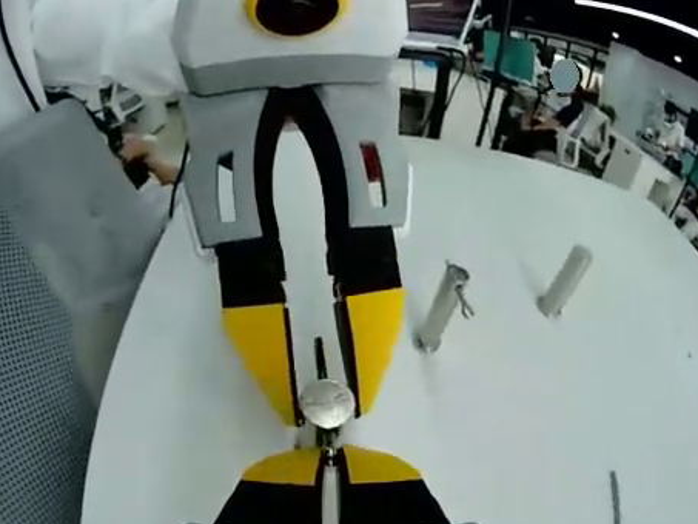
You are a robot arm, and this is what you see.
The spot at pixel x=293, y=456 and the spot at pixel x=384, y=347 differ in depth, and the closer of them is the spot at pixel x=293, y=456.
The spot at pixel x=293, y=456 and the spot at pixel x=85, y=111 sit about 31.2 centimetres from each other.
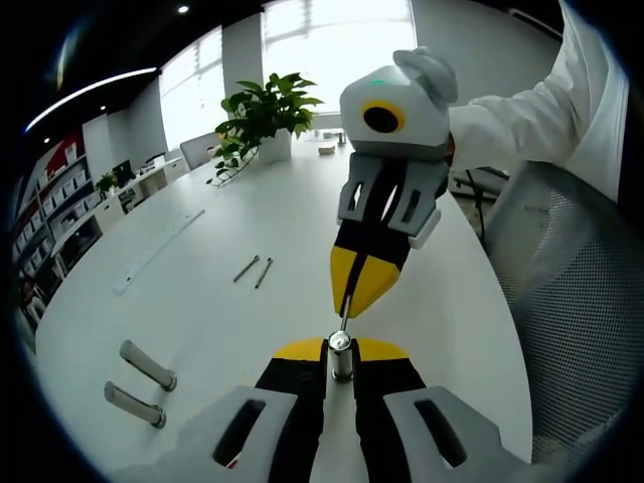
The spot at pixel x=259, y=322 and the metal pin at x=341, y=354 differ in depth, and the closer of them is the metal pin at x=341, y=354.
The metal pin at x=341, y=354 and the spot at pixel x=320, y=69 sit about 258.4 centimetres from each other.
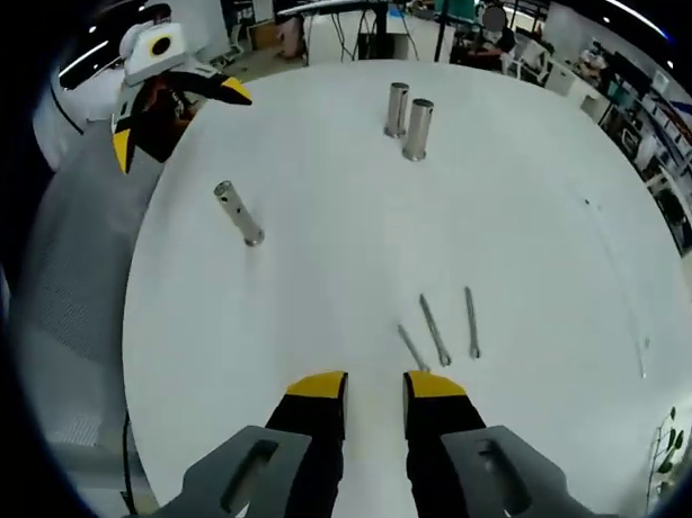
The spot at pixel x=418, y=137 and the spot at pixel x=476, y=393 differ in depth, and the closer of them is the spot at pixel x=476, y=393.
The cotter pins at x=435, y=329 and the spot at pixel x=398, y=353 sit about 2.9 centimetres from each other.
